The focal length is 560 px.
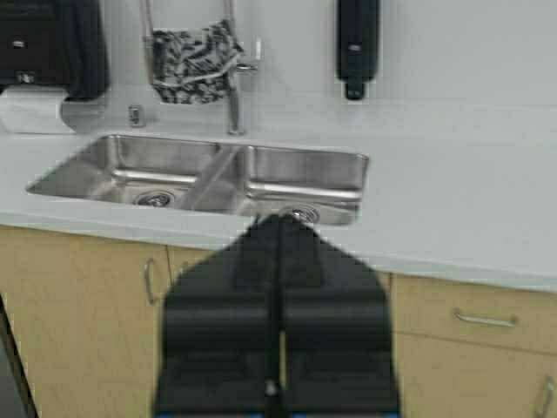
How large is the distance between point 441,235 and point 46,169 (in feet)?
2.870

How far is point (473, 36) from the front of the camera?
1.282 m

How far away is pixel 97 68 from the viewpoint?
139.3 centimetres

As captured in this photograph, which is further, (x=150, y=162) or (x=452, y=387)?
(x=150, y=162)

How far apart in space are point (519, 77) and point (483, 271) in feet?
1.967

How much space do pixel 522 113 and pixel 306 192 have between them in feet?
1.820

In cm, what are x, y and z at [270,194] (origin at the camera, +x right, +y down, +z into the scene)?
(-7.5, -0.3, 140.4)

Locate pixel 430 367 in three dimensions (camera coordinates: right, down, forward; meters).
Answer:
(0.244, 0.322, 1.046)

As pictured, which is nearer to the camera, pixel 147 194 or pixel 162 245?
pixel 162 245

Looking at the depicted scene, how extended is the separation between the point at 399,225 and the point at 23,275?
2.597 ft

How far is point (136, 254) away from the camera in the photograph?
108.1 cm

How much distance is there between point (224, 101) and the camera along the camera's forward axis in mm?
1465

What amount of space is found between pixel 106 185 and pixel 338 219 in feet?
2.019

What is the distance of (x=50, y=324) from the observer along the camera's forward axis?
1.241 m

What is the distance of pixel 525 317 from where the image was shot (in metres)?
0.950

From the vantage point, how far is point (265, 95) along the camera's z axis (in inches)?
56.47

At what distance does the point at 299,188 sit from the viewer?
1396 millimetres

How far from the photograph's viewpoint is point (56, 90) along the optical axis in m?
1.387

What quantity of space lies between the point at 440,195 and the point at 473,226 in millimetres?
130

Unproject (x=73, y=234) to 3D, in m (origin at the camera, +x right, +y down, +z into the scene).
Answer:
(-0.444, 0.076, 1.092)

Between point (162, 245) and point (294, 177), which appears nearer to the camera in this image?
point (162, 245)
